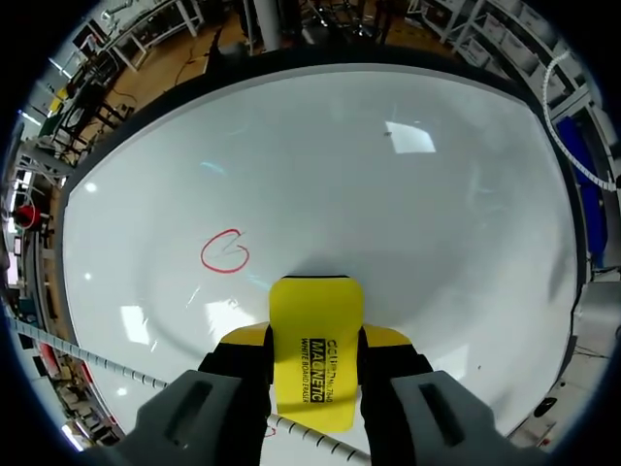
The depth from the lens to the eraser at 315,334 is 4 inches.
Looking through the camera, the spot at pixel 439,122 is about 5 inches away.
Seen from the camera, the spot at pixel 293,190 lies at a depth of 5 inches.
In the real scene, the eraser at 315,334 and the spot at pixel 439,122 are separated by 8 inches, point to point.
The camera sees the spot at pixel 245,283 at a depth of 5 inches.
